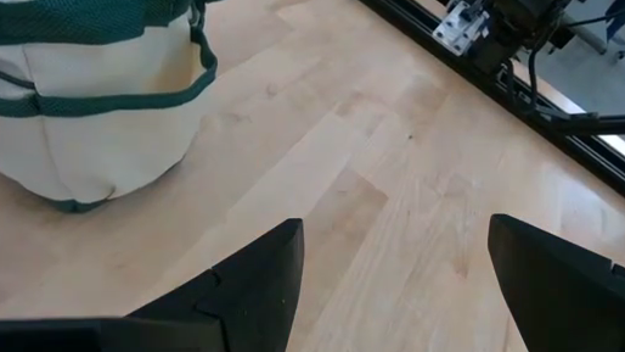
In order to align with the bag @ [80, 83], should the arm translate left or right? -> left
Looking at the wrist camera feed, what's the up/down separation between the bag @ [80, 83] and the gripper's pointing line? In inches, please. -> up: 1.2
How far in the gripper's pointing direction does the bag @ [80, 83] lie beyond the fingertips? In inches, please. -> 2.5
